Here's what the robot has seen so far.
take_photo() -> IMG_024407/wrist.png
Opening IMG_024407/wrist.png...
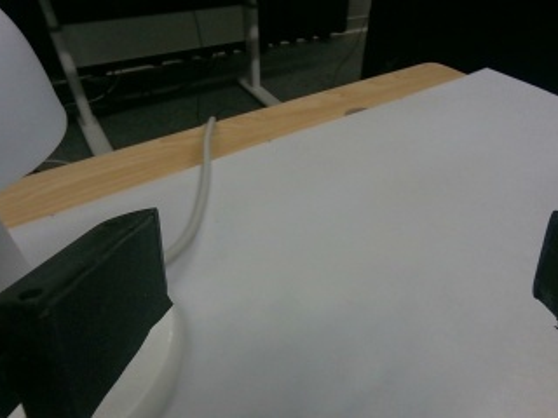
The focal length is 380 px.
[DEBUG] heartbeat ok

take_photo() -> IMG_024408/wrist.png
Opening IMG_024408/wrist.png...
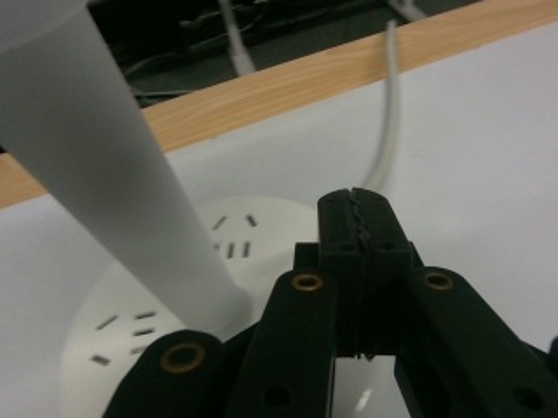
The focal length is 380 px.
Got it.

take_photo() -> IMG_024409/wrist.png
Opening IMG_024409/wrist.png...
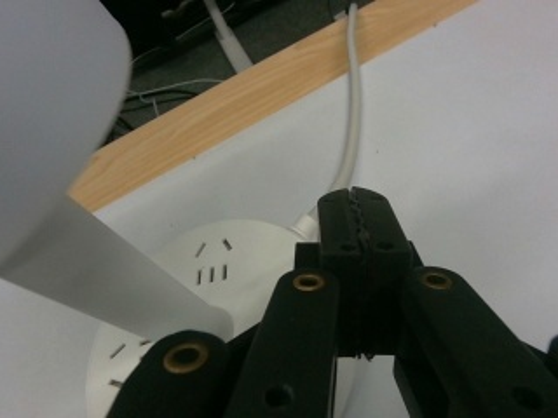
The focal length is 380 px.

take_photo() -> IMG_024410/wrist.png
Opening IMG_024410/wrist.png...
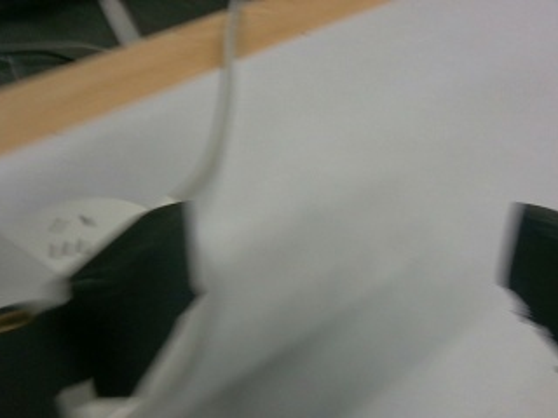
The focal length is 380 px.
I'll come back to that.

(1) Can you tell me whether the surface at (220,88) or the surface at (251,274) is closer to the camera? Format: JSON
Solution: {"result": "surface at (251,274)"}
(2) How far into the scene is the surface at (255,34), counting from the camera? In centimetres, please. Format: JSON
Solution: {"result_cm": 32.1}
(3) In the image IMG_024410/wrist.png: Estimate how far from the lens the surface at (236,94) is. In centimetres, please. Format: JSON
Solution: {"result_cm": 28.0}
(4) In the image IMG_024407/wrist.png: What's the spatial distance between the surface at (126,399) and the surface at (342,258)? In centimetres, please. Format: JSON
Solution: {"result_cm": 15.9}
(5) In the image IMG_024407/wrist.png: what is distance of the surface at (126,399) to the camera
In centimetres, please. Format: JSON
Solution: {"result_cm": 18.0}
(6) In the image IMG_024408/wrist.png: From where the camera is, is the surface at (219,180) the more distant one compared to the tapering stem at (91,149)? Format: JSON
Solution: {"result": true}
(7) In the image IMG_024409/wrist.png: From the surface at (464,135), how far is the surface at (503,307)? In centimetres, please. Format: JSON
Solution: {"result_cm": 10.2}
